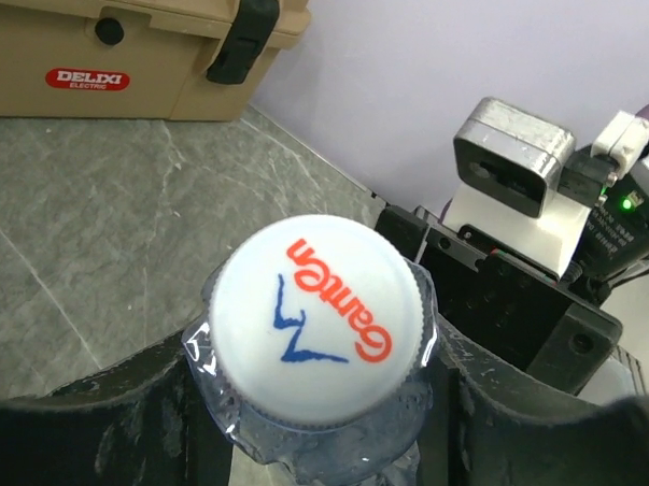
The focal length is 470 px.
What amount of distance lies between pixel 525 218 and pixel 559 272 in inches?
1.12

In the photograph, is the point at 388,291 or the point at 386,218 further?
the point at 386,218

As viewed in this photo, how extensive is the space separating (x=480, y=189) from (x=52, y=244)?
1.267ft

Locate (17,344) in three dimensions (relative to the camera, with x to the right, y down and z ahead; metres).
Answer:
(-0.238, 0.079, 0.371)

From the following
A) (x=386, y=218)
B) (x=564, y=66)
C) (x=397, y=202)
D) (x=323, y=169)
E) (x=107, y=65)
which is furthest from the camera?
(x=397, y=202)

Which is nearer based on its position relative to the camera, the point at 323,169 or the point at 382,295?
the point at 382,295

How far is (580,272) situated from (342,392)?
21.6 cm

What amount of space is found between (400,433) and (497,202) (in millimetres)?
144

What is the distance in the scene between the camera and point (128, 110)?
54.5 cm

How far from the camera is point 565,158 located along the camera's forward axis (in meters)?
0.177

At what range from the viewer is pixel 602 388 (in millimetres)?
782

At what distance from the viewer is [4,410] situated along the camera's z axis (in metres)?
0.045

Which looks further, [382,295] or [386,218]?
[386,218]

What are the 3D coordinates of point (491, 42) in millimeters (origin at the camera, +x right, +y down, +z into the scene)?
(223, -268, 609)

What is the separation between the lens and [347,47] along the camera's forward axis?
0.673m

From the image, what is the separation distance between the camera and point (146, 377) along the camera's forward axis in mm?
84

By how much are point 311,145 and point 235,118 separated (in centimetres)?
16.9

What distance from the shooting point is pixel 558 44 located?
0.585 metres

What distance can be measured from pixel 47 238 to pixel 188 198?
155 millimetres

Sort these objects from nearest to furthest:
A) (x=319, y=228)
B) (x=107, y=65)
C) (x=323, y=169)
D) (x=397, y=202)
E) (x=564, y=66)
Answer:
(x=319, y=228) < (x=107, y=65) < (x=564, y=66) < (x=323, y=169) < (x=397, y=202)

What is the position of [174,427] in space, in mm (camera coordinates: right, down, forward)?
(-27, 33, 85)

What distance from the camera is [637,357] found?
1.016 metres

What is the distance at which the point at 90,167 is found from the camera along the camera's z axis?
1.645 feet
